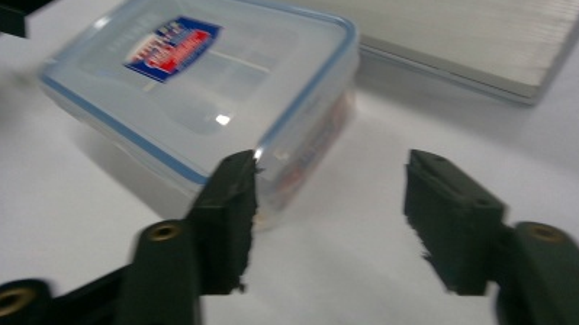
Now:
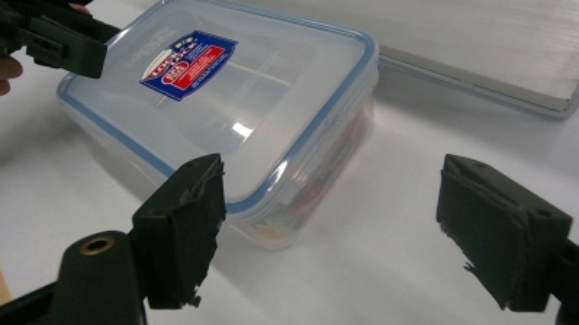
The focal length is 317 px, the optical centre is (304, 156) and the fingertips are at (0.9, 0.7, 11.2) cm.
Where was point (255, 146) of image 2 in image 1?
[239, 125]
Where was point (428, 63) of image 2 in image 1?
[409, 52]
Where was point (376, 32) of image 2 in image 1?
[359, 23]
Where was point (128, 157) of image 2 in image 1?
[112, 138]
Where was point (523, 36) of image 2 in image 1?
[497, 28]
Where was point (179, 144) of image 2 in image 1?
[163, 124]
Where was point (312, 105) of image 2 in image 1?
[294, 86]
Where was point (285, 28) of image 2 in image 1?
[269, 14]
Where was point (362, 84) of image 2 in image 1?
[342, 68]
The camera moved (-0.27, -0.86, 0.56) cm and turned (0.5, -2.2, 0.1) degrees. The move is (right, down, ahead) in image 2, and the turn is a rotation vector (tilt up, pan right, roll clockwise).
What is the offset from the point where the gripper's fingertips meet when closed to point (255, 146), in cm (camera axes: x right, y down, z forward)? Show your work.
In image 1: (239, 125)
Lens distortion: small
With the camera's turn undone = (239, 125) rotated by (-0.5, 2.2, -0.1) degrees = (252, 128)
Parallax in y = 128 - 146 = -18 px
Pixels from centre = 128 - 156 = -28 px
Depth = (focal length × move down - pixels from centre × move ahead) / parallax = (317 × (-0.86) - (-28) × 0.56) / (-18) = (-272.62 - (-15.68)) / (-18) = -256.94 / (-18) = 14.3 cm
Right of the camera = (x - centre x) × depth / focal length = (255 - 304) × 14.3 / 317 = -2.2 cm
Down from the camera = (y - centre y) × depth / focal length = (146 - 156) × 14.3 / 317 = -0.5 cm
From the fingertips = (right, down, depth) - fingertips = (-2.2, -0.5, 14.3) - (0.9, 0.7, 11.2) = (-3.1, -1.2, 3.1) cm
If I closed now, would that point be between the fingertips? no
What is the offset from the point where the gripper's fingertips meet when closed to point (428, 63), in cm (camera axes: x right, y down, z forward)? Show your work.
In image 1: (409, 52)
Lens distortion: small
With the camera's turn undone = (409, 52) rotated by (-0.5, 2.2, -0.1) degrees = (422, 53)
Parallax in y = 53 - 63 = -10 px
Pixels from centre = 53 - 156 = -103 px
Depth = (focal length × move down - pixels from centre × move ahead) / parallax = (317 × (-0.86) - (-103) × 0.56) / (-10) = (-272.62 - (-57.68)) / (-10) = -214.94 / (-10) = 21.5 cm
Right of the camera = (x - centre x) × depth / focal length = (428 - 304) × 21.5 / 317 = 8.4 cm
Down from the camera = (y - centre y) × depth / focal length = (63 - 156) × 21.5 / 317 = -6.3 cm
From the fingertips = (right, down, depth) - fingertips = (8.4, -6.3, 21.5) - (0.9, 0.7, 11.2) = (7.5, -7.0, 10.3) cm
If I closed now, would that point be between the fingertips? no
